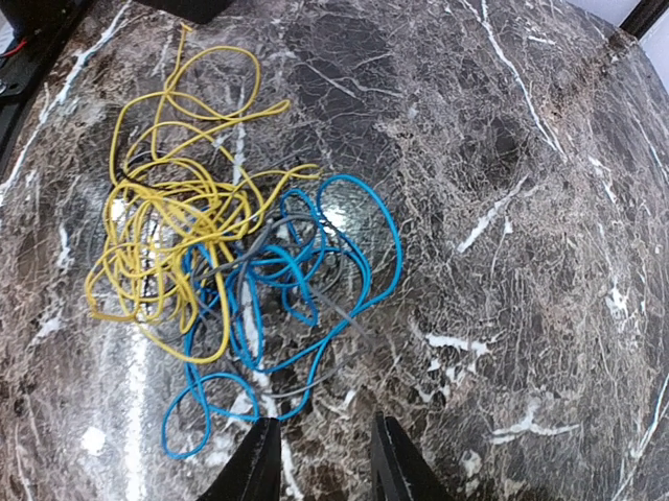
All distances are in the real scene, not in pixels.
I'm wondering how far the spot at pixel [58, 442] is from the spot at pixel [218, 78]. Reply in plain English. distance from the spot at pixel [218, 78] to the spot at pixel [58, 442] is roughly 25.3 cm
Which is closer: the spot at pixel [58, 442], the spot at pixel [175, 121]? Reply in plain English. In the depth comparison of the spot at pixel [58, 442] and the spot at pixel [175, 121], the closer one is the spot at pixel [58, 442].
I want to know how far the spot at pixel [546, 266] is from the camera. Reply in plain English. The spot at pixel [546, 266] lies at roughly 20.2 cm from the camera.
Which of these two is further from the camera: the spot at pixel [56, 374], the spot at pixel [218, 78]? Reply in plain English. In terms of distance to the camera, between the spot at pixel [56, 374] and the spot at pixel [218, 78] the larger belongs to the spot at pixel [218, 78].
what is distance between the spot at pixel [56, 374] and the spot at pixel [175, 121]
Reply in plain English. From the spot at pixel [56, 374] to the spot at pixel [175, 121] it is 17.1 cm.
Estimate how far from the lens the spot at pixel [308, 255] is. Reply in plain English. The distance between the lens and the spot at pixel [308, 255] is 19.0 cm.
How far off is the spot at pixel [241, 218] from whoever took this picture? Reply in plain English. From the lens, the spot at pixel [241, 218] is about 18.5 cm away.
